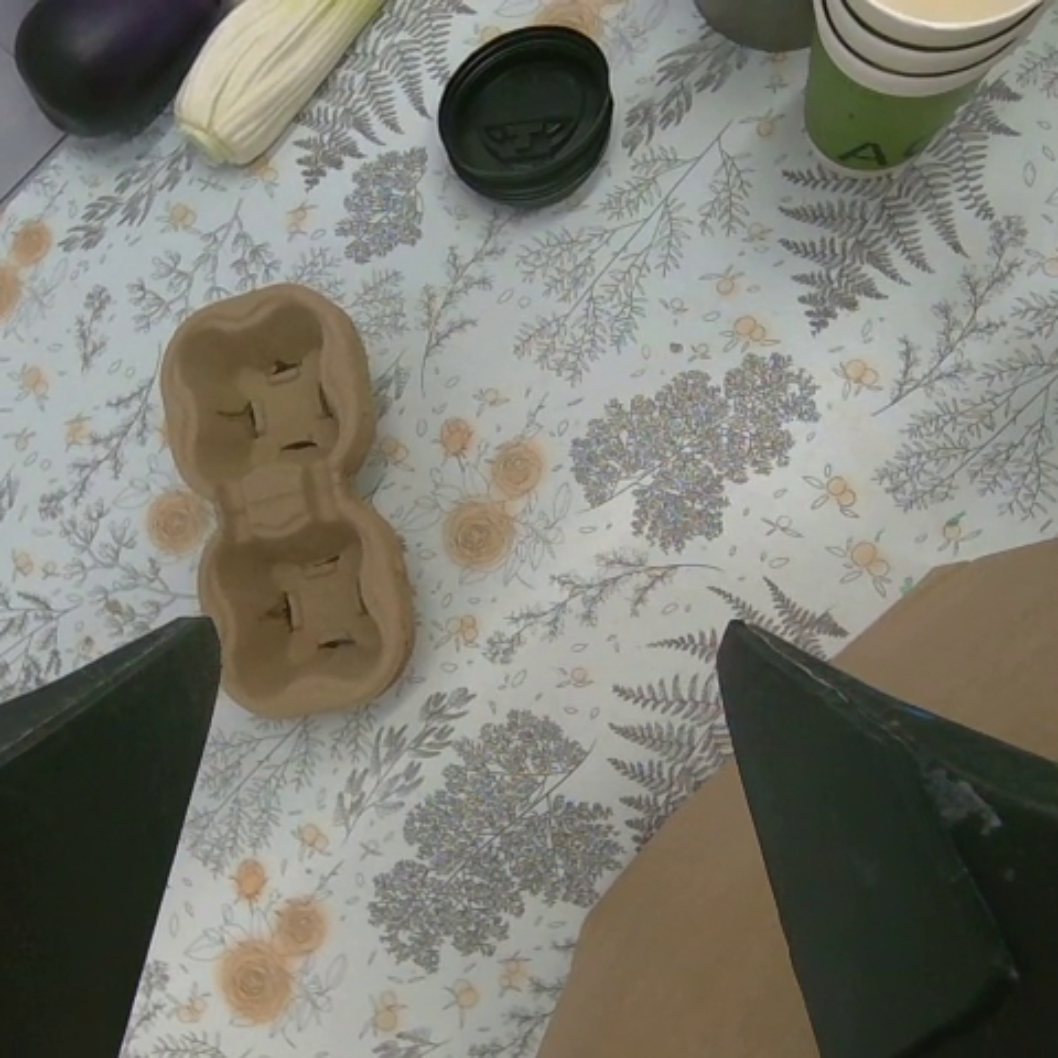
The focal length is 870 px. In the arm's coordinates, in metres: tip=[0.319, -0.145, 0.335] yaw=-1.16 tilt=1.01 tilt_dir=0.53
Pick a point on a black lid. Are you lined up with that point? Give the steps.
Black lid: at (525, 109)
Spot straight below the gripper: (584, 642)
Error right in the picture ≈ -0.026 m
Error up in the picture ≈ 0.283 m
Picture right, in the arm's axes = (cos(yaw), sin(yaw)) = (cos(-1.16), sin(-1.16)) = (0.399, -0.917)
Picture up, in the arm's axes = (-sin(yaw), cos(yaw)) = (0.917, 0.399)
Move = error right × picture right + error up × picture up = -0.026 × (0.399, -0.917) + 0.283 × (0.917, 0.399) = (0.249, 0.137) m
Goal = tip + move = (0.319, -0.145) + (0.249, 0.137) = (0.568, -0.008) m
Length of the move = √(0.249² + 0.137²) = 0.284 m
Lined up (within 0.02 m)? 0.284 ≥ 0.02, so no
